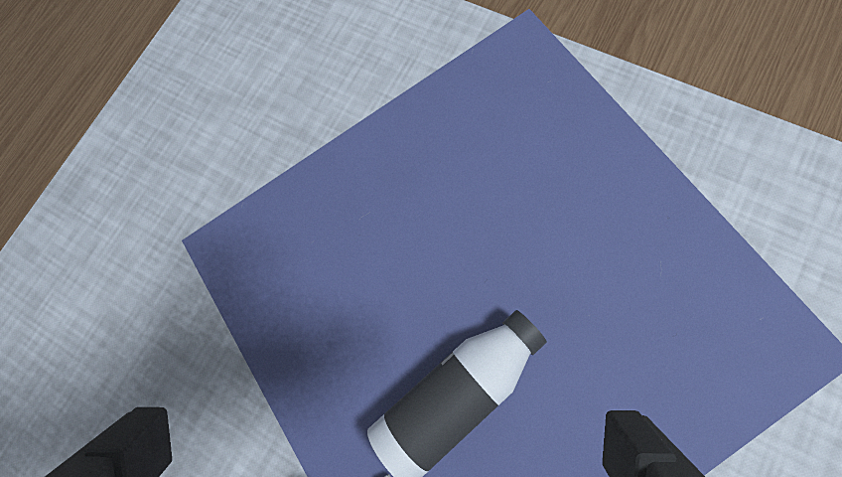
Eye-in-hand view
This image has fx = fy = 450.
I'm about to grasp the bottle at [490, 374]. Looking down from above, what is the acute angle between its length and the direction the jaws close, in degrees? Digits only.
42
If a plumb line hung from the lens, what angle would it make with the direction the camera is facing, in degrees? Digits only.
15
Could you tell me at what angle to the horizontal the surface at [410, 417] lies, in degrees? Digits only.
26
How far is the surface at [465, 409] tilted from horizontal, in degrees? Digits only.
24
